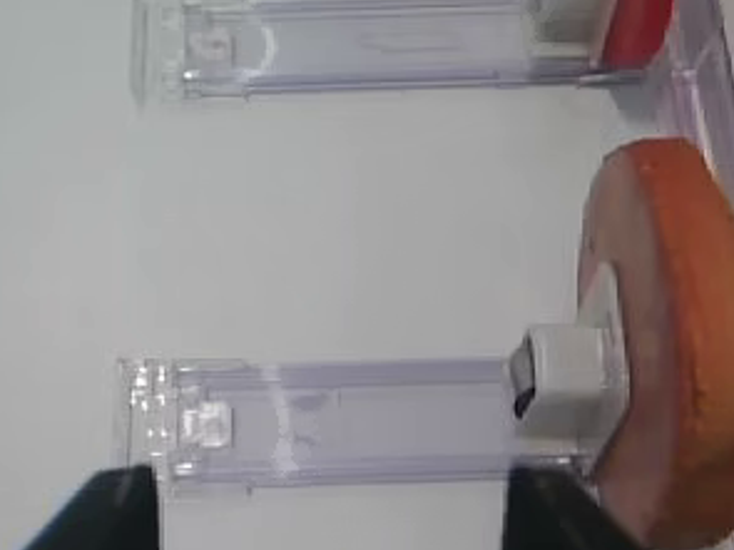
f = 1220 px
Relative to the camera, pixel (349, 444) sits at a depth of 33 centimetres.
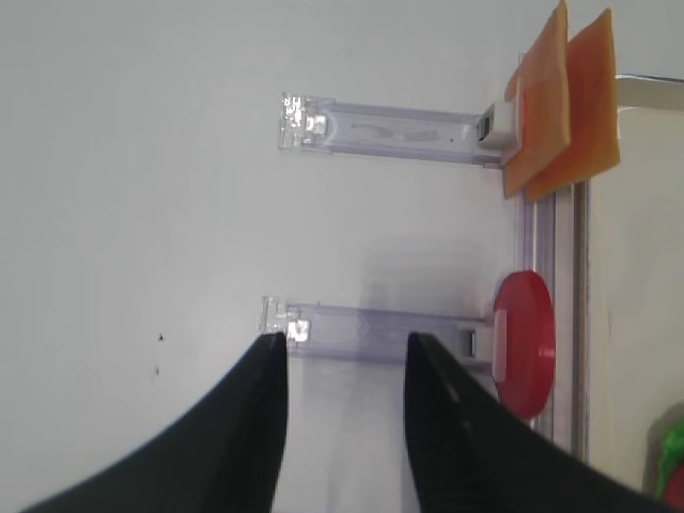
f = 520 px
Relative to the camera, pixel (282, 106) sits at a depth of 36 centimetres.
